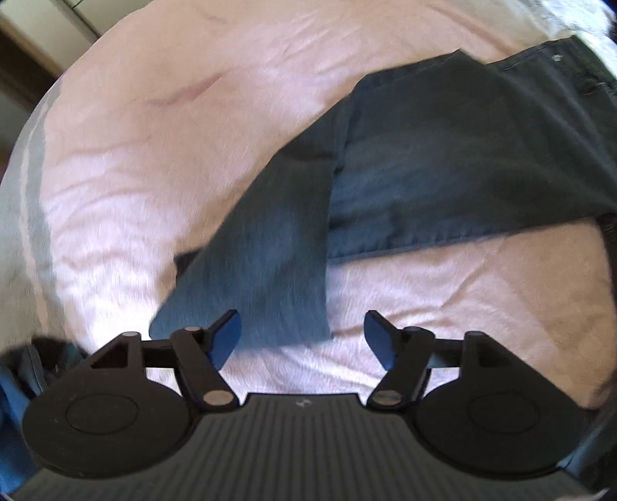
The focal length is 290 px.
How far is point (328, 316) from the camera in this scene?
9.16 inches

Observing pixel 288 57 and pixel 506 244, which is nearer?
pixel 506 244

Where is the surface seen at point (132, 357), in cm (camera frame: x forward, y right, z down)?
(7.4, -5.5, 3.3)

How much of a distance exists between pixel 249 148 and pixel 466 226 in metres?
0.230

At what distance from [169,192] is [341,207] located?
20.5 cm

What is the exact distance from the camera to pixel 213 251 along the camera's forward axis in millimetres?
260

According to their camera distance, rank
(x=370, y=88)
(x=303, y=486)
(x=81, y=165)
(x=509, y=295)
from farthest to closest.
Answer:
1. (x=81, y=165)
2. (x=370, y=88)
3. (x=509, y=295)
4. (x=303, y=486)

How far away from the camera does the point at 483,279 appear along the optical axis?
20.7 centimetres

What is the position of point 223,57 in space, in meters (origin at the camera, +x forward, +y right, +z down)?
(0.362, -0.132, -0.305)

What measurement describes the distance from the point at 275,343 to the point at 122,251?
8.85 inches

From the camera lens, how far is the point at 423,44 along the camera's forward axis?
0.288 m

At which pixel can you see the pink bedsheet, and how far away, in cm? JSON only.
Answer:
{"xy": [154, 154], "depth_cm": 33.4}

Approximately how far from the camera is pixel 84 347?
28.7cm

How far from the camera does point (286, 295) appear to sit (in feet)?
0.786

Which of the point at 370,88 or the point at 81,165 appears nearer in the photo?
the point at 370,88

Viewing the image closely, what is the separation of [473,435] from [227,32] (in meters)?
0.578

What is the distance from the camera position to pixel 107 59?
0.493 meters

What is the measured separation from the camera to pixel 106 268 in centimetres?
30.5
